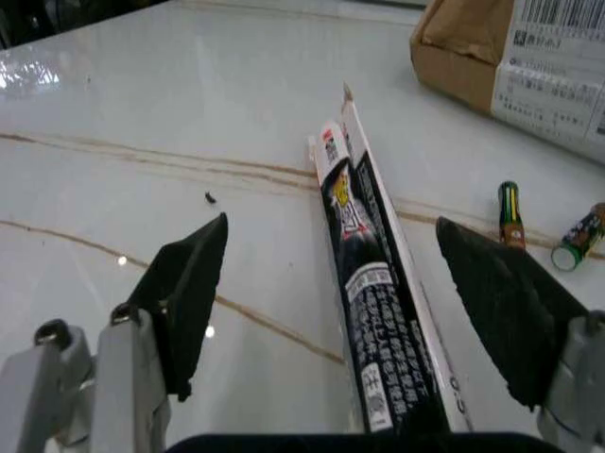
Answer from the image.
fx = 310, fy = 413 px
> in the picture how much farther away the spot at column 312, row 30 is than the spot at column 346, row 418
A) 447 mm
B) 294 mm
B) 294 mm
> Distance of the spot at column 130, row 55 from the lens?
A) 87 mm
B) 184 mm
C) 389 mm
C) 389 mm
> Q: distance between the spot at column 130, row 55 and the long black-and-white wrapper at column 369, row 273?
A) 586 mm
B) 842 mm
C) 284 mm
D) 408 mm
D) 408 mm
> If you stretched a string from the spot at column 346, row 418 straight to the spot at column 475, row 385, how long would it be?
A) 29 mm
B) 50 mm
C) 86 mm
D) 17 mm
B) 50 mm
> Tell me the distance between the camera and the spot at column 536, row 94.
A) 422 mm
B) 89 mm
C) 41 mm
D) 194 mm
D) 194 mm
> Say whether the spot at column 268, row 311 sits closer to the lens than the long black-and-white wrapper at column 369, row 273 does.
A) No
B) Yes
A) No
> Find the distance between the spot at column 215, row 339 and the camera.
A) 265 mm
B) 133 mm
B) 133 mm
